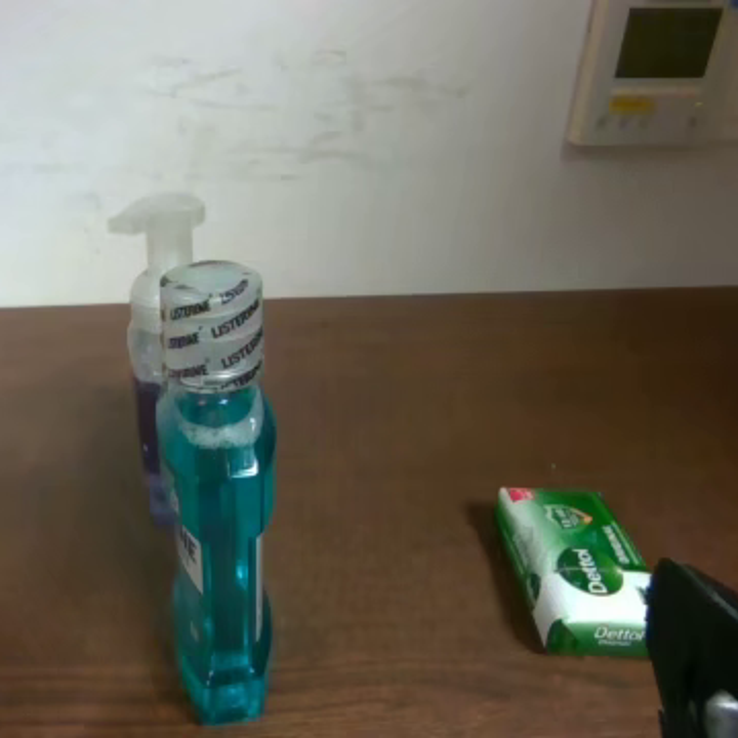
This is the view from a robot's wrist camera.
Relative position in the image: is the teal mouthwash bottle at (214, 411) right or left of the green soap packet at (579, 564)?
left
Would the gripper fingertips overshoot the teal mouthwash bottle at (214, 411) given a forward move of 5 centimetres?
no
